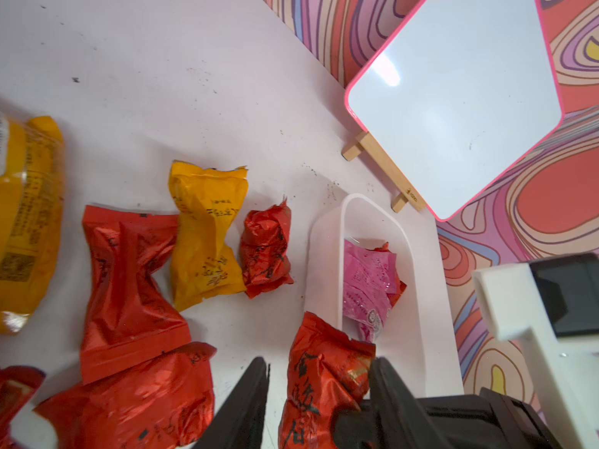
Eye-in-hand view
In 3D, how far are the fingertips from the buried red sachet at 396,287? Around 0.271 metres.
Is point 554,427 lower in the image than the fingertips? Yes.
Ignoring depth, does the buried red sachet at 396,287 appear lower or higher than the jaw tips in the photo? Higher.
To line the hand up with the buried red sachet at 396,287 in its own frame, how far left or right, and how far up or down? 0.105 metres right / 0.134 metres down.
